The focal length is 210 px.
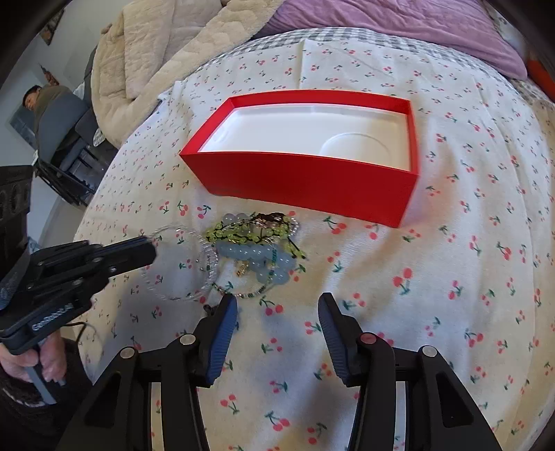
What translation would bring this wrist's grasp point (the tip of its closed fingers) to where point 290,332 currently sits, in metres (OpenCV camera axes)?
(0.007, 0.022, 0.005)

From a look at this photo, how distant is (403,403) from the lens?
0.281 ft

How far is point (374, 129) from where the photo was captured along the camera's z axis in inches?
5.48

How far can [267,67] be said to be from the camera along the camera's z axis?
10.50 inches

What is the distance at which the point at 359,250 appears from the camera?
0.140m

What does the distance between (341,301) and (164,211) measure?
20.2cm

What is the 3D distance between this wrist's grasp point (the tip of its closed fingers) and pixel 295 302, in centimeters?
1.6

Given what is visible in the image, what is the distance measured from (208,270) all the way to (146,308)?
0.259ft

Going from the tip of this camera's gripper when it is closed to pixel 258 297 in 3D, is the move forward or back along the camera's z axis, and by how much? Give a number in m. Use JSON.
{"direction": "forward", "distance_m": 0.022}

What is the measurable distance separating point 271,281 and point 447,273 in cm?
12.9

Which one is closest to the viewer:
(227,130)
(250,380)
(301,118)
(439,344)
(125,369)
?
(125,369)

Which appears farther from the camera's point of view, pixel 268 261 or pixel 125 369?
pixel 268 261

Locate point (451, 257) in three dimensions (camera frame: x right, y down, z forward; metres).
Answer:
(0.123, 0.010, 0.115)

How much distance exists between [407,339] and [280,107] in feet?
0.704

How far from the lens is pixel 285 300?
144 mm

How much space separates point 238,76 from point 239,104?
0.185m

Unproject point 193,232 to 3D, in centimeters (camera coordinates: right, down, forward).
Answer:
(-8.0, -1.1, 18.9)

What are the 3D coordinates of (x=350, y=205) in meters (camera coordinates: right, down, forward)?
(0.050, -0.027, 0.139)

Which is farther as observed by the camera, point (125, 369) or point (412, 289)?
point (412, 289)

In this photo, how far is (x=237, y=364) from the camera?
0.434ft

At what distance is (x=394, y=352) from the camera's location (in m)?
0.066

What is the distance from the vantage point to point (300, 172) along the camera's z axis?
0.422ft

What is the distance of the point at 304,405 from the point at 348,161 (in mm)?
150

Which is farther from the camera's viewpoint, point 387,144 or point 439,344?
point 387,144

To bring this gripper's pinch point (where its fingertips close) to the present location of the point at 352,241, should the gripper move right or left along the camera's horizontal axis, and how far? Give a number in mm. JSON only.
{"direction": "right", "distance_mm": 51}

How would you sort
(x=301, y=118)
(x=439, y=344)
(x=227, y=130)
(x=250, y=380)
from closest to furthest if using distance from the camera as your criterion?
(x=439, y=344)
(x=250, y=380)
(x=301, y=118)
(x=227, y=130)

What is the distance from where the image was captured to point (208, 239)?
17.7 centimetres
